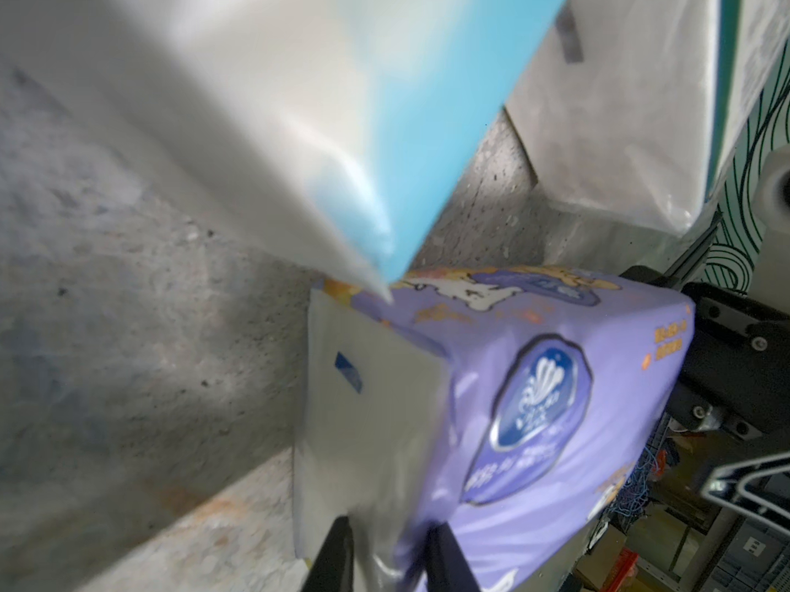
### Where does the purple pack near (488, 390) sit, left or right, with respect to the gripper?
Should be right.

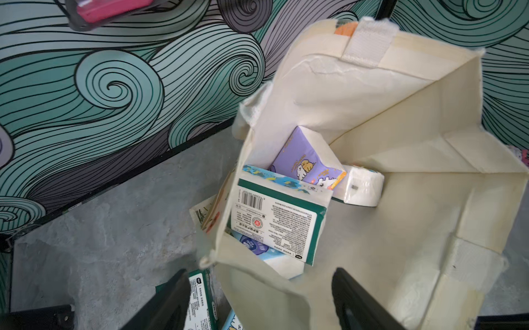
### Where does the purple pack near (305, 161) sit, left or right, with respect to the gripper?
Should be right.

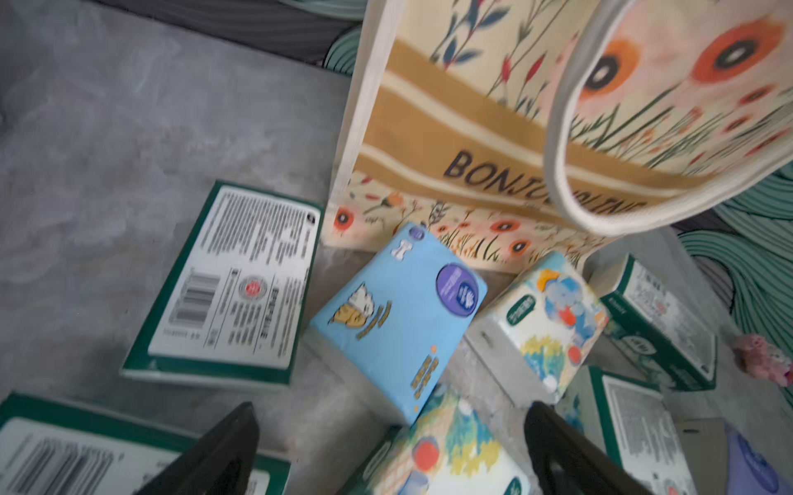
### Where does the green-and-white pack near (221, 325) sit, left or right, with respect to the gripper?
Should be left.

